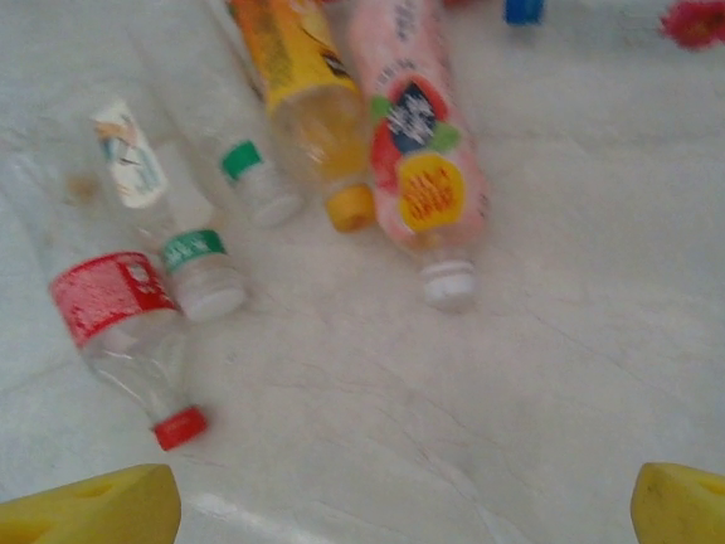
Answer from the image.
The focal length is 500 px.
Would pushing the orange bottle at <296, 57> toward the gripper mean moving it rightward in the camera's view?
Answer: Yes
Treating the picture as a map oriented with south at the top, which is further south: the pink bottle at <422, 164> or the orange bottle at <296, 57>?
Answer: The orange bottle
